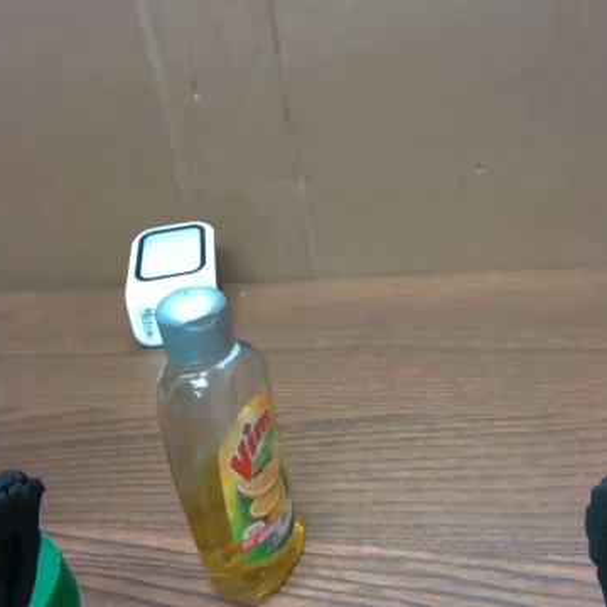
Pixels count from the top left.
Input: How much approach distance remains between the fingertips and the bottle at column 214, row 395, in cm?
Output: 12.9 centimeters.
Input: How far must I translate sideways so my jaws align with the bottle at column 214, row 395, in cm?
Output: Left: 5.0 centimeters.
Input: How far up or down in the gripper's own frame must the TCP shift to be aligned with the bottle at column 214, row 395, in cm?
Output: Down: 6.6 centimeters.
